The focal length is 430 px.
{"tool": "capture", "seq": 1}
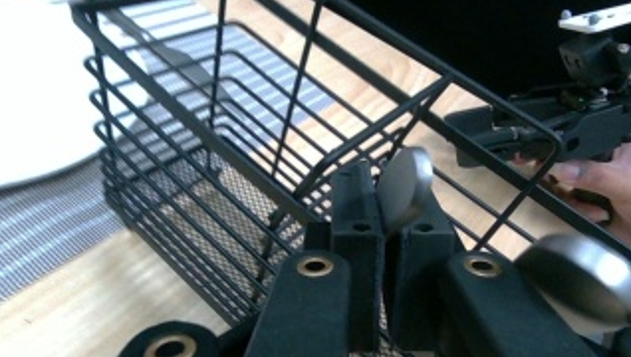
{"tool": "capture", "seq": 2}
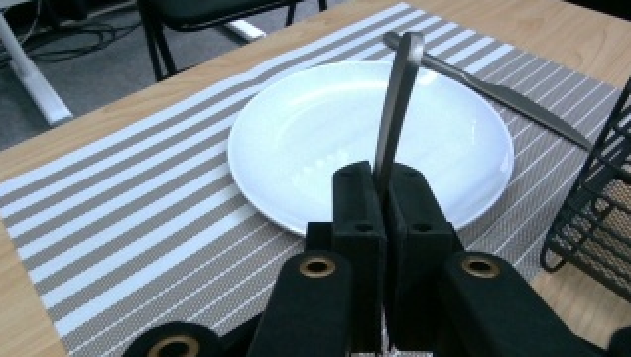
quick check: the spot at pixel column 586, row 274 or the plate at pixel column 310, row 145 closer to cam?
the spot at pixel column 586, row 274

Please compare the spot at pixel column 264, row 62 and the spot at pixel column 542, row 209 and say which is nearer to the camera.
the spot at pixel column 542, row 209

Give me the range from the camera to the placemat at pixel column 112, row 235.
28.2 cm

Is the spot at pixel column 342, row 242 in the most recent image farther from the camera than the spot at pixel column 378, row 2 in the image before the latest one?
no

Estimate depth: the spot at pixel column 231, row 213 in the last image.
28.9 cm

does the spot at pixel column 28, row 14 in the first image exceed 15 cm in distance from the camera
yes

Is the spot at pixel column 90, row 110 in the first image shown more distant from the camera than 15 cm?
yes

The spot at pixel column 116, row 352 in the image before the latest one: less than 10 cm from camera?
no

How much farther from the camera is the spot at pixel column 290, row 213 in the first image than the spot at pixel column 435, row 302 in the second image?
3.3 cm

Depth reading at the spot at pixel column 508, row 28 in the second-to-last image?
107.0 cm

